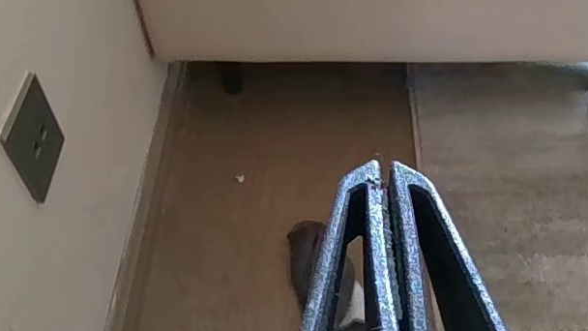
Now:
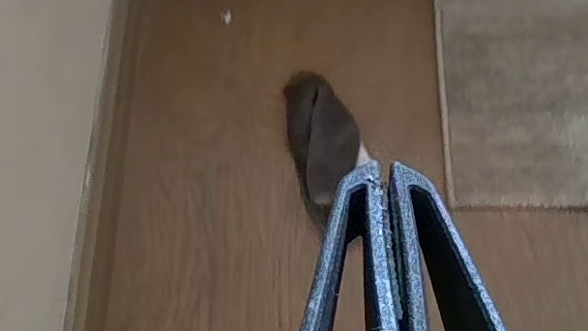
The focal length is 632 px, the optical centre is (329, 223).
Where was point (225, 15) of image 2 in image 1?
[239, 177]
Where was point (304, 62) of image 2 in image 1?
[306, 214]
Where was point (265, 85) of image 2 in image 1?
[272, 233]
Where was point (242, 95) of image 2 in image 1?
[251, 241]
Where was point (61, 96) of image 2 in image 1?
[100, 228]
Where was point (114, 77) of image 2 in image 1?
[142, 223]
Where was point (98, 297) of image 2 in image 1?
out of view
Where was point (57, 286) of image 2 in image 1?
out of view
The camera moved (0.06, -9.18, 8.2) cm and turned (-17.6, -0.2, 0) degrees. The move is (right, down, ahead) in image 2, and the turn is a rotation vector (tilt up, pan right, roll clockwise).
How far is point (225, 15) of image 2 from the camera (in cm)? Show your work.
Same point in image 1: (239, 177)
Lens distortion: small
Corrected for the turn = (239, 177) rotated by (17.6, 0.2, 0) degrees = (235, -29)
Shift in y = -29 - 15 = -44 px
Pixels from centre = -29 - 223 = -252 px
Depth = (focal length · move down - pixels from centre · move ahead) / shift = (632 · (-9.18) - (-252) · 8.2) / (-44) = (-5801.76 - (-2066.4)) / (-44) = -3735.36 / (-44) = 84.9 cm
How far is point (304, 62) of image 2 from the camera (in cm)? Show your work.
Same point in image 1: (306, 214)
Lens distortion: small
Corrected for the turn = (306, 214) rotated by (17.6, 0.2, 0) degrees = (307, 13)
Shift in y = 13 - 62 = -49 px
Pixels from centre = 13 - 223 = -210 px
Depth = (focal length · move down - pixels from centre · move ahead) / shift = (632 · (-9.18) - (-210) · 8.2) / (-49) = (-5801.76 - (-1722)) / (-49) = -4079.76 / (-49) = 83.3 cm
